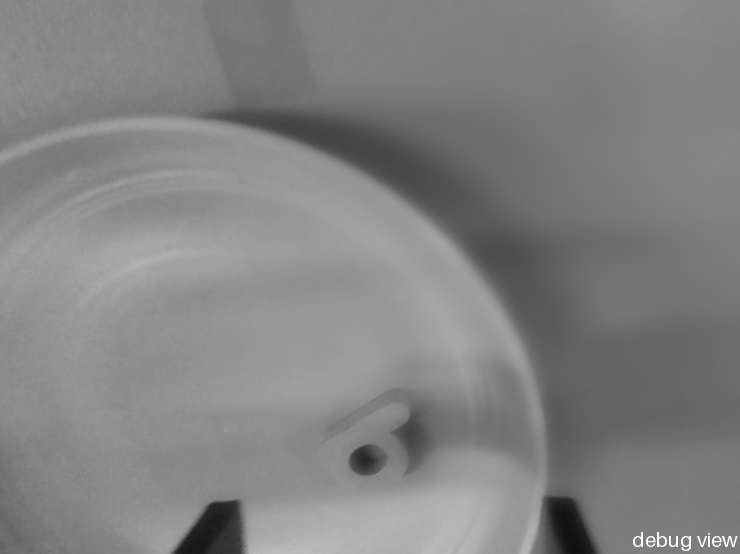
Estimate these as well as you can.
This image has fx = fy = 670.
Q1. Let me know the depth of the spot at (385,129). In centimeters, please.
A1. Its depth is about 18.5cm.

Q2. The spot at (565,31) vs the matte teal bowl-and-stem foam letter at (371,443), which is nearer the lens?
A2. The spot at (565,31), I think.

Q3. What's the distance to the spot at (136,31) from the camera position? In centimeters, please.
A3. Close to 18.6cm.

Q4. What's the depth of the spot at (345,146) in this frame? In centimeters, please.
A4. Looks like 18.8cm.

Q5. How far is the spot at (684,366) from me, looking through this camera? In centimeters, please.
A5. That's 19.5cm.

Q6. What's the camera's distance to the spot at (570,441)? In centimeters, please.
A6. Around 20.8cm.

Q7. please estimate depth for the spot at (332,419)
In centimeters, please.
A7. It's about 21.1cm away.

